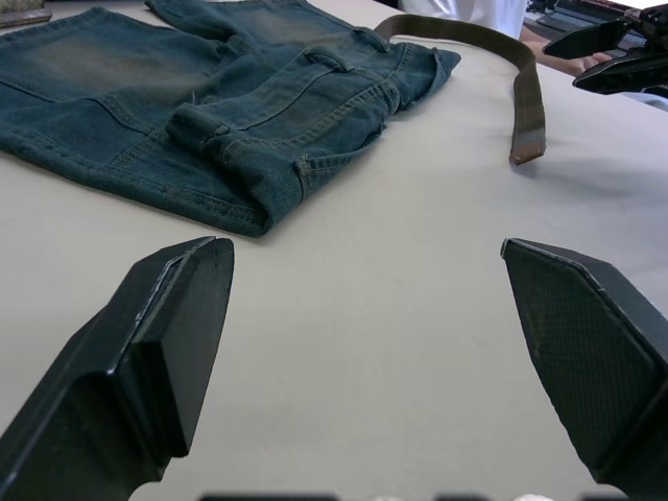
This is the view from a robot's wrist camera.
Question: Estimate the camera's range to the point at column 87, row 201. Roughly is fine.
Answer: 9 inches

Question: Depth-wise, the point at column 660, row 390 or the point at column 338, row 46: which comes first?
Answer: the point at column 660, row 390

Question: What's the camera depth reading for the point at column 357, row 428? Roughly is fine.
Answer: 7 inches

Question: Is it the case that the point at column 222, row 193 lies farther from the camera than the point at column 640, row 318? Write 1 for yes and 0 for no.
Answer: 1

